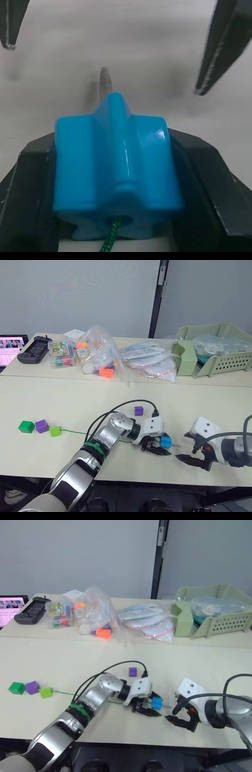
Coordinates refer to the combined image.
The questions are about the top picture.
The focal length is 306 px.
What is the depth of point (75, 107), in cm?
12.0
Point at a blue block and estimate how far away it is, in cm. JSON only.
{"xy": [116, 163], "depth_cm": 6.8}
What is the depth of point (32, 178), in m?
0.068
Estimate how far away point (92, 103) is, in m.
0.121
